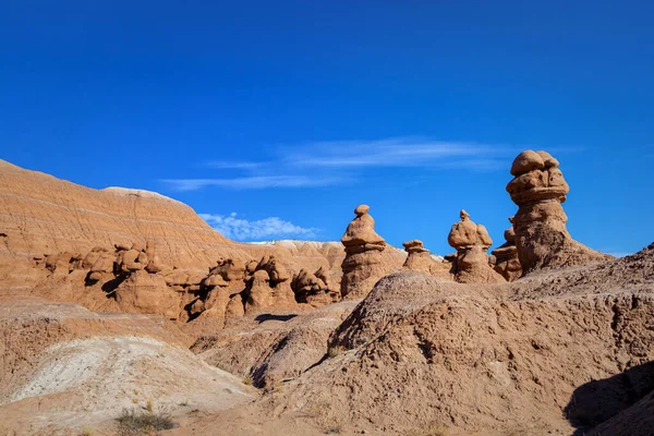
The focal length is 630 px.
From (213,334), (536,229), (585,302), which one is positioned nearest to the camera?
(585,302)

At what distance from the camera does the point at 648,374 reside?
9203mm

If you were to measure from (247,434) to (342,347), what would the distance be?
5149 millimetres

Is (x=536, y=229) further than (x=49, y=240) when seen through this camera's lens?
No

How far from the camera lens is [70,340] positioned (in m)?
15.7

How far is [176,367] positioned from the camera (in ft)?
51.8

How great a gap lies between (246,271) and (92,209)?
3679 cm

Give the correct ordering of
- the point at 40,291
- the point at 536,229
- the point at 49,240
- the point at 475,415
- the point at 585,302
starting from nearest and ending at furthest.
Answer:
the point at 475,415, the point at 585,302, the point at 536,229, the point at 40,291, the point at 49,240

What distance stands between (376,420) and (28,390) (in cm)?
876

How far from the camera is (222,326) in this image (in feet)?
99.0

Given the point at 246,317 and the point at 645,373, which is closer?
the point at 645,373

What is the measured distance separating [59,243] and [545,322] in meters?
54.1

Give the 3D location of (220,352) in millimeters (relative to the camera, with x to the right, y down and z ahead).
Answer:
(-4079, 5166, 24297)

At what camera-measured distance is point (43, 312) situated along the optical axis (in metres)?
17.7

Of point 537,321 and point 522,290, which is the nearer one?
point 537,321

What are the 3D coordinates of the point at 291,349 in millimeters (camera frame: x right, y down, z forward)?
(-1103, 4091, 19719)

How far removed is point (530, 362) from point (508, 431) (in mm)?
1430

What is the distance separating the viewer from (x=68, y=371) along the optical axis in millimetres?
14391

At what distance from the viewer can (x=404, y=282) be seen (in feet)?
53.5

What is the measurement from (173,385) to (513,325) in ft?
26.9

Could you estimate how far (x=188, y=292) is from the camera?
36219 mm

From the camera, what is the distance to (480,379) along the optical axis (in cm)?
943

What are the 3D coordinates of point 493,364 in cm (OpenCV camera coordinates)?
(252, 222, 960)
